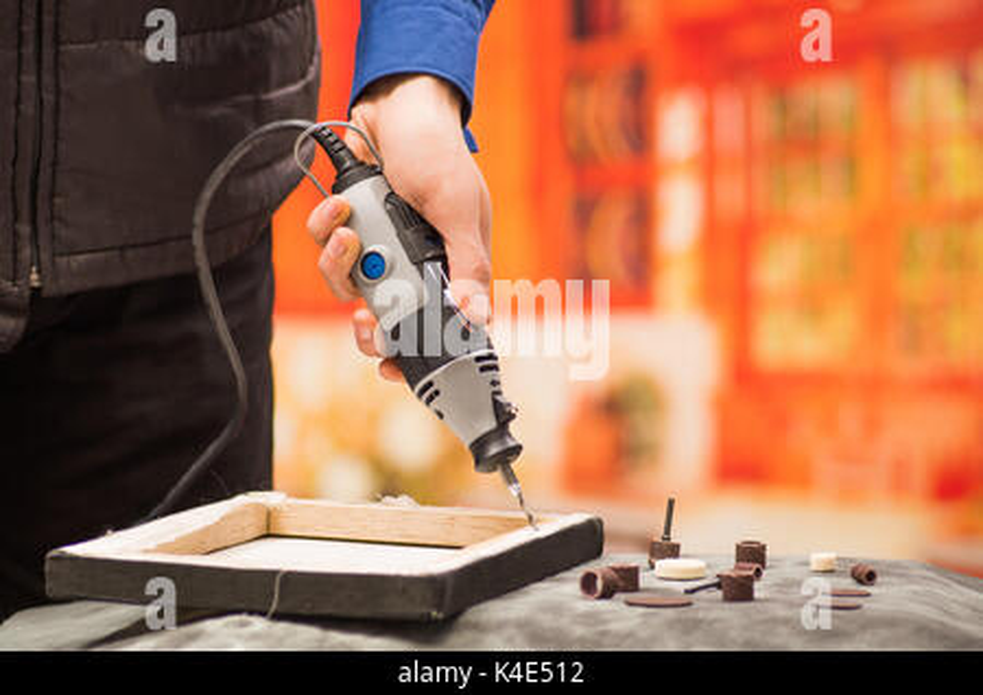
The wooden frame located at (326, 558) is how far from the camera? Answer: 38.2 inches.
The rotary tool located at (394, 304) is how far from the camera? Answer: 37.1 inches.
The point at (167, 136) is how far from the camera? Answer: 41.2 inches.
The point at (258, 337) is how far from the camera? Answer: 45.6 inches.
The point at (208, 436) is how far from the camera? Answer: 44.2 inches.
